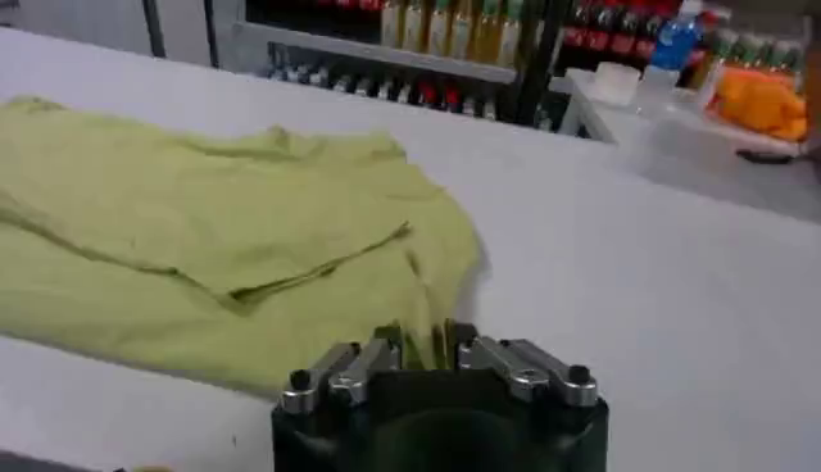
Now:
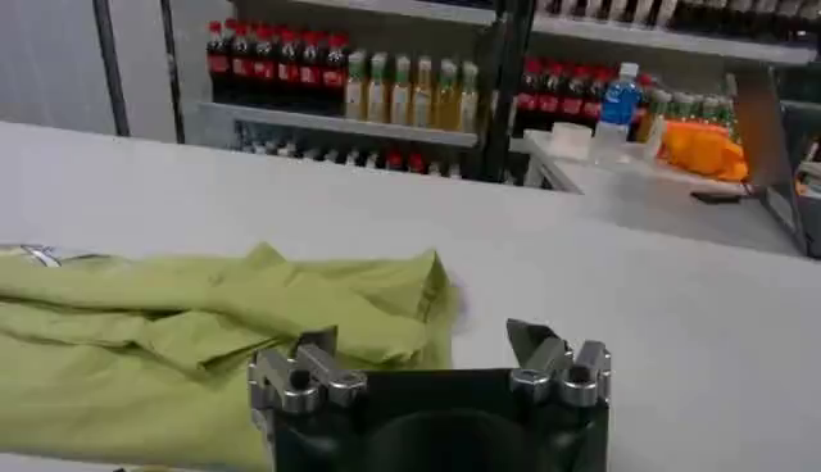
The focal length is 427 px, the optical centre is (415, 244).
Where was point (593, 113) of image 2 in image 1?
[645, 53]
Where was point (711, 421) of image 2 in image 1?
[705, 385]
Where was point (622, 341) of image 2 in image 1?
[632, 302]
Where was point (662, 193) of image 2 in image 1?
[705, 148]
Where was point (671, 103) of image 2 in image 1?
[736, 45]
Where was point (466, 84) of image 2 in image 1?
[509, 13]
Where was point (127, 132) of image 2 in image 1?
[162, 52]
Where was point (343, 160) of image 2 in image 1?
[375, 91]
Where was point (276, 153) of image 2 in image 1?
[307, 79]
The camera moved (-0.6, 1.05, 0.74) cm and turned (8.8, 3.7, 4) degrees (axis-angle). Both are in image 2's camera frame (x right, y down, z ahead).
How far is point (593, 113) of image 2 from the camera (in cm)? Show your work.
In image 1: (645, 53)
Lens distortion: small
With the camera's turn undone = (645, 53) rotated by (-8.8, -3.7, -4) degrees = (589, 118)
Shift in y = 118 - 113 = 5 px, too small to triangulate
Depth by eye ~ 134.5 cm
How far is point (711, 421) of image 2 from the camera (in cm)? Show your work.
In image 1: (705, 385)
Lens distortion: small
With the camera's turn undone = (705, 385) rotated by (-8.8, -3.7, -4) degrees = (694, 434)
Shift in x = 694 - 711 = -17 px
Pixels from centre = 694 - 415 = 279 px
Depth = (focal length * move right - pixels from centre * move ahead) / shift = (427 * (-0.6) - 279 * 0.74) / (-17) = (-256.2 - 206.46) / (-17) = -462.66 / (-17) = 27.2 cm
